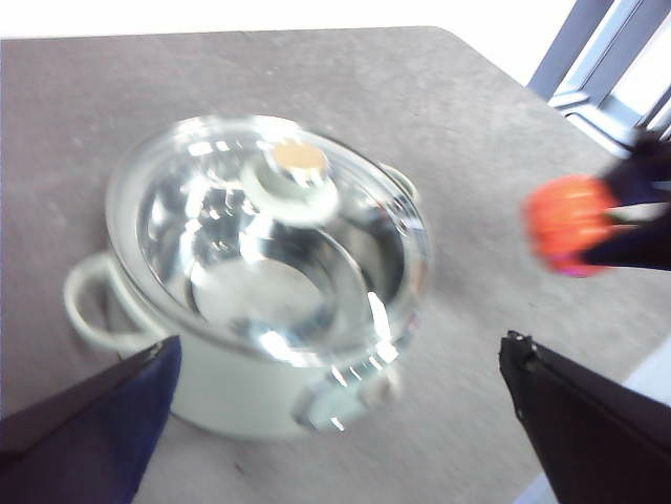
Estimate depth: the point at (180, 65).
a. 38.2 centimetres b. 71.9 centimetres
b.
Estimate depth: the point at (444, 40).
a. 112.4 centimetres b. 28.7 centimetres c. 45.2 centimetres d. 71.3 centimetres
a.
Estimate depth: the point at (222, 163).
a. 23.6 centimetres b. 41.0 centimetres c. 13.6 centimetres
b.
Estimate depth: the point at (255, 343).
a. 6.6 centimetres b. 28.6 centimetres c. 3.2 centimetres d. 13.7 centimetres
b.
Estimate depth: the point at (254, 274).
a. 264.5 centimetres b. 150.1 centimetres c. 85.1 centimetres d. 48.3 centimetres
d.
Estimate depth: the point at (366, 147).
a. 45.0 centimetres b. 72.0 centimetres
b.
